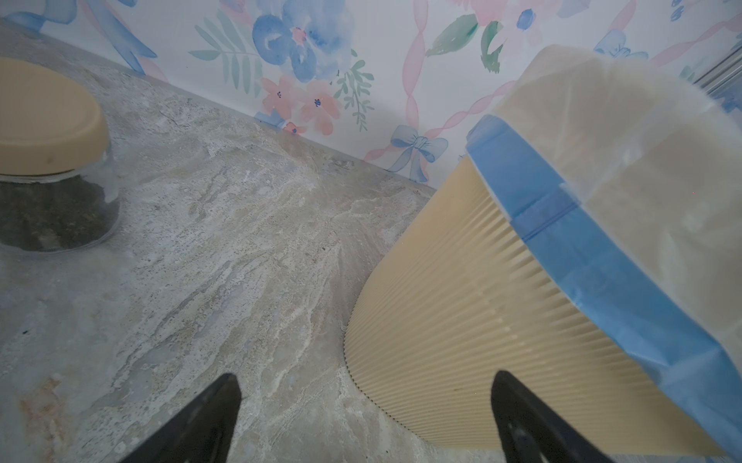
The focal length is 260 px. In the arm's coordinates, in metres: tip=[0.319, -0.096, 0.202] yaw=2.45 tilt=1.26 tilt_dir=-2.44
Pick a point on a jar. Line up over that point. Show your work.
Jar: at (60, 201)
Spot straight below the gripper: (255, 444)
Offset right in the picture ~ -0.183 m
Offset up in the picture ~ 0.115 m
Picture right, in the arm's axes = (cos(yaw), sin(yaw)) = (cos(2.45), sin(2.45)) = (-0.770, 0.638)
Picture up, in the arm's axes = (-sin(yaw), cos(yaw)) = (-0.638, -0.770)
Move = offset right * picture right + offset up * picture up = -0.183 * (-0.770, 0.638) + 0.115 * (-0.638, -0.770) = (0.068, -0.205) m
New position = tip + move = (0.319, -0.096) + (0.068, -0.205) = (0.387, -0.301) m
Length of the move = sqrt(0.068**2 + (-0.205)**2) = 0.216 m
Lined up before moving (within 0.02 m)? 0.216 >= 0.02, so no
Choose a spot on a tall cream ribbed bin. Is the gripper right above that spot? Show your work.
Tall cream ribbed bin: at (462, 311)
Spot straight below the gripper: (255, 444)
Offset right in the picture ~ 0.080 m
Offset up in the picture ~ 0.053 m
Picture right, in the arm's axes = (cos(yaw), sin(yaw)) = (cos(2.45), sin(2.45)) = (-0.770, 0.638)
Picture up, in the arm's axes = (-sin(yaw), cos(yaw)) = (-0.638, -0.770)
Move = offset right * picture right + offset up * picture up = 0.080 * (-0.770, 0.638) + 0.053 * (-0.638, -0.770) = (-0.095, 0.010) m
New position = tip + move = (0.319, -0.096) + (-0.095, 0.010) = (0.224, -0.086) m
Length of the move = sqrt((-0.095)**2 + 0.010**2) = 0.096 m
Lined up (within 0.02 m)? 0.096 >= 0.02, so no
